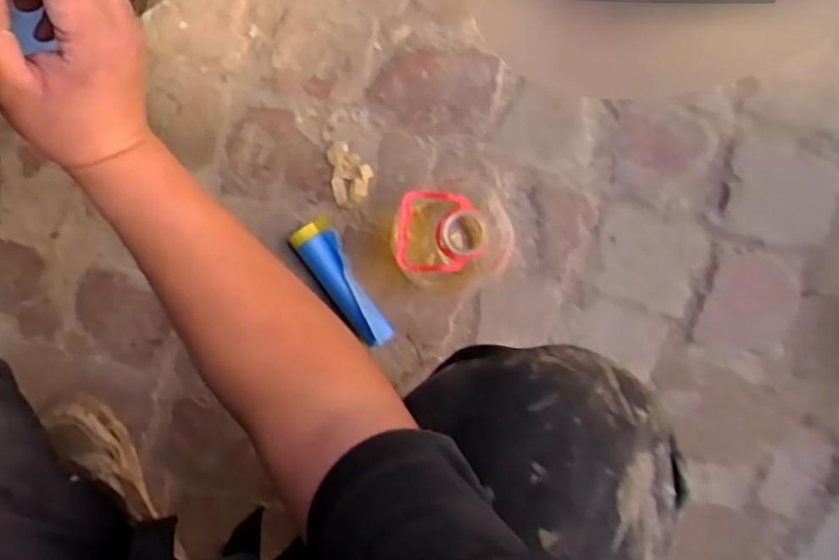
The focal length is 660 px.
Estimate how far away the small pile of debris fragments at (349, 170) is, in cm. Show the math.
Opposite edges: (345, 142), (345, 207)
Physical size ≈ 7.6 cm
Size in the image = 207 - 142 = 65 px
Distance from the camera = focal length * physical size / size in the image = 660 * 7.6 / 65 = 77.2 cm
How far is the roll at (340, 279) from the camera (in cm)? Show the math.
Opposite edges: (303, 224), (385, 343)
Physical size ≈ 16.7 cm
Size in the image = sqrt((385 - 303)^2 + (343 - 224)^2) = 145 px
Distance from the camera = focal length * physical size / size in the image = 660 * 16.7 / 145 = 76.0 cm
